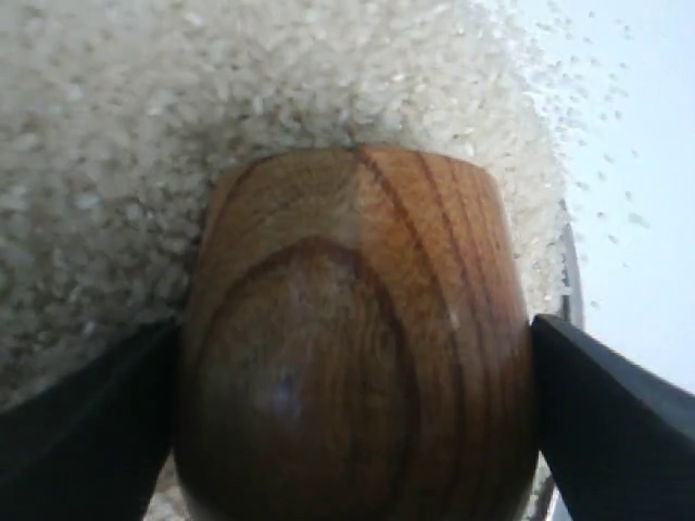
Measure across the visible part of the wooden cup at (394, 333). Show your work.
Actual size ≈ 6.2 cm
Opposite edges: (182, 333), (528, 333)
Apparent size = 528 - 182 = 346 px
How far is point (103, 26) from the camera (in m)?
0.100
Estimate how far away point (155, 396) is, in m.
0.099
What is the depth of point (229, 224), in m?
0.095
